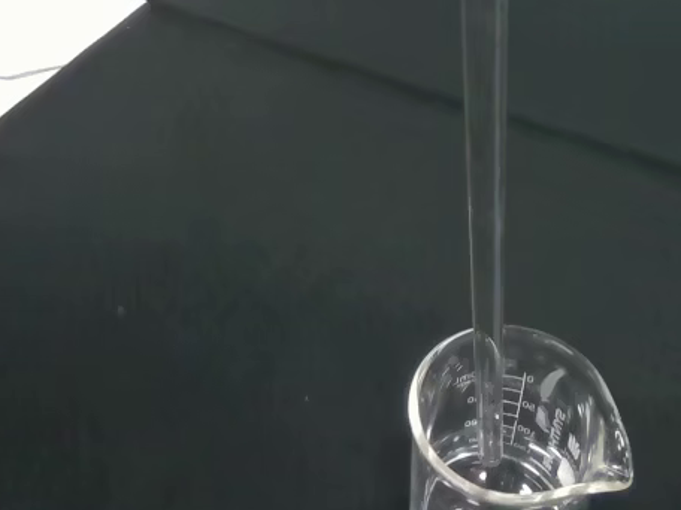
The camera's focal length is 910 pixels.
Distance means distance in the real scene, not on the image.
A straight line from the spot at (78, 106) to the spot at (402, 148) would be 8.2 inches long.
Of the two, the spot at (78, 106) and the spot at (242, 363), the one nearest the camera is the spot at (242, 363).
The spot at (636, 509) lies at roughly 15.2 inches from the camera.
